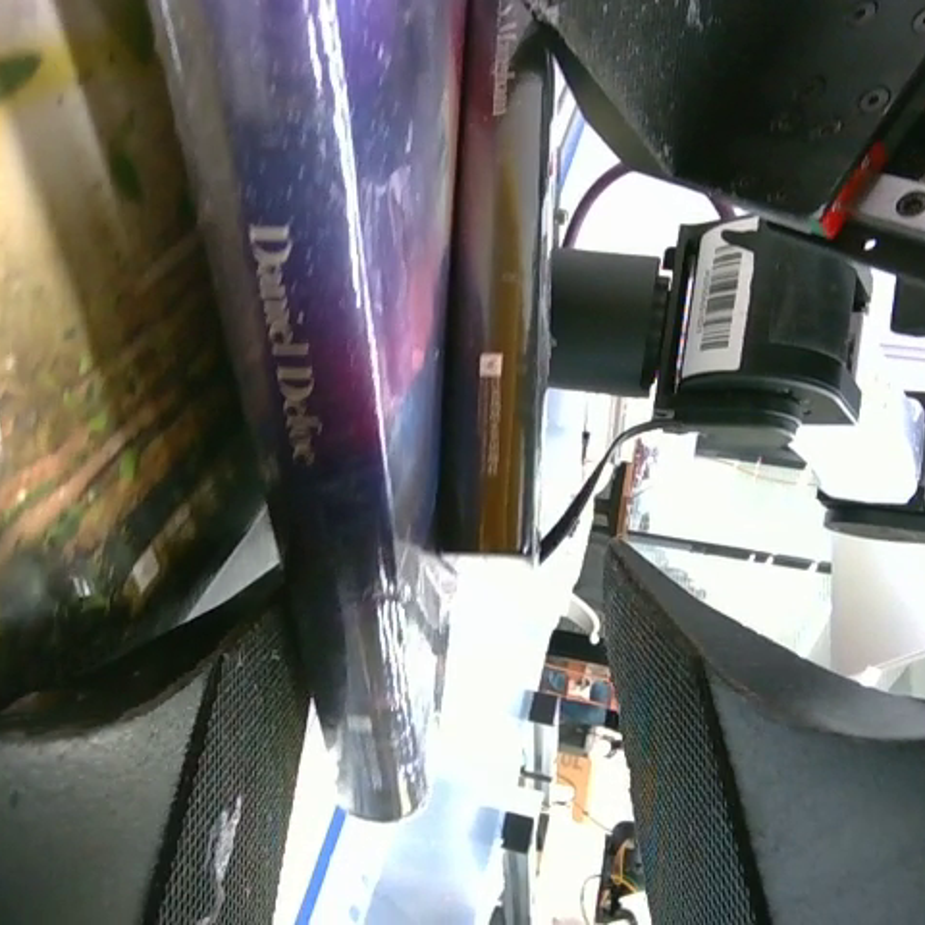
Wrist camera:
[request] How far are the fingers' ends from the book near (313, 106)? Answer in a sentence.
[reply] The book near (313, 106) sits 3.9 in from the gripper's fingertips.
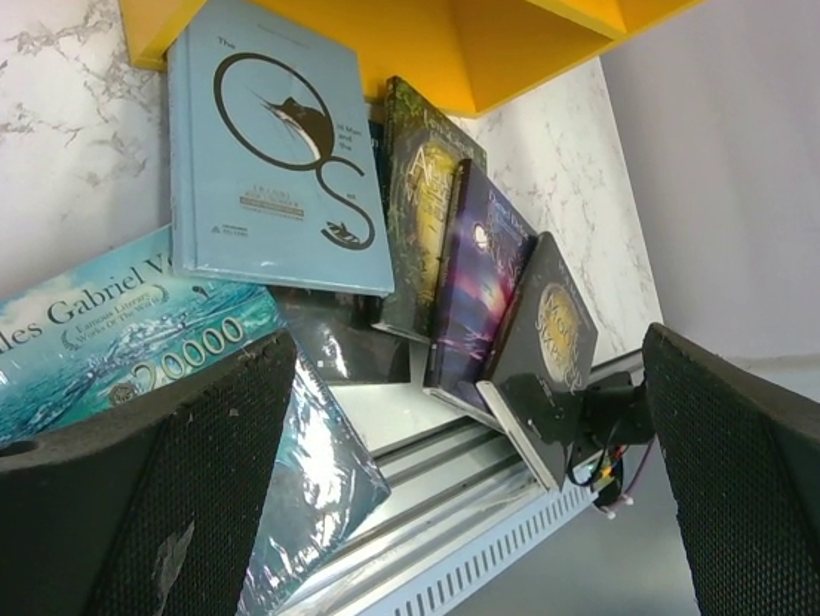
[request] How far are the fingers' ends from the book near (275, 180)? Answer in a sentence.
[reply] The book near (275, 180) sits 10.5 in from the gripper's fingertips.
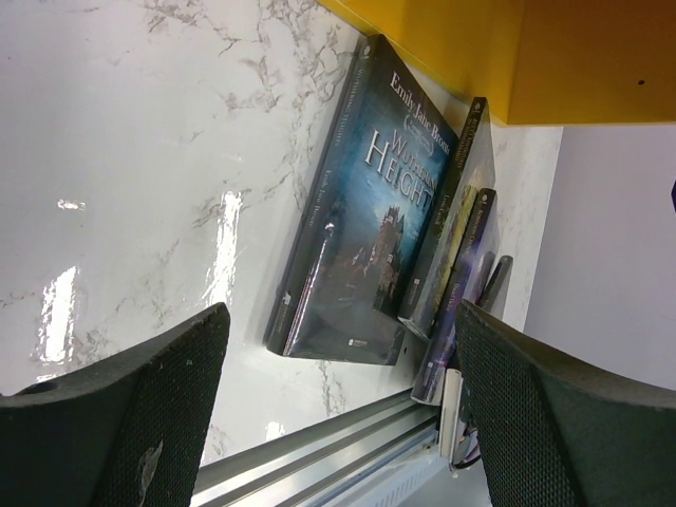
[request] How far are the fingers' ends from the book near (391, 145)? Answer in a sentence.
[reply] The book near (391, 145) sits 7.1 in from the gripper's fingertips.
